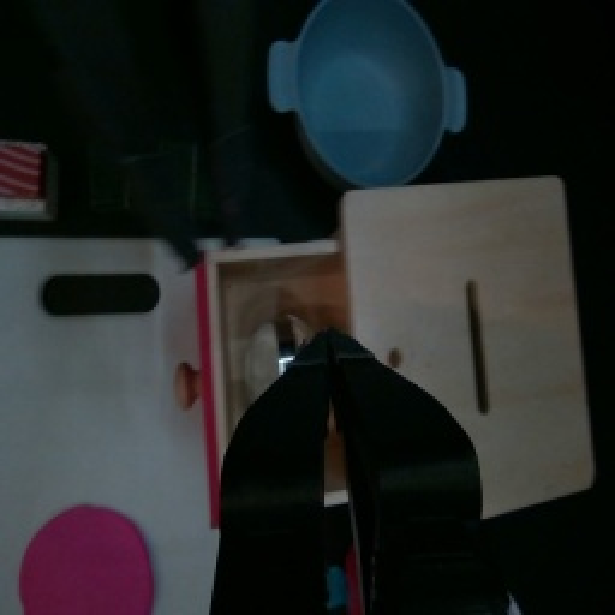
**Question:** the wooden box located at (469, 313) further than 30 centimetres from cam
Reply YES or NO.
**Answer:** NO

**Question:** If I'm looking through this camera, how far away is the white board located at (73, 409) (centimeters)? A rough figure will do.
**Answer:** Depth: 27 centimetres.

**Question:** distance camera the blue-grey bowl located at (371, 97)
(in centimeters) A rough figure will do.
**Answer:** I'd say 33 centimetres.

